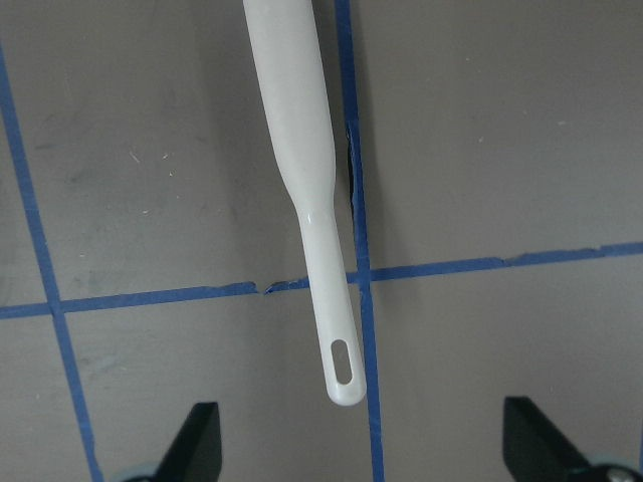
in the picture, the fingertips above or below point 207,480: above
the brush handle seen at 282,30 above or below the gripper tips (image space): above
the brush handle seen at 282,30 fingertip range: 21 cm
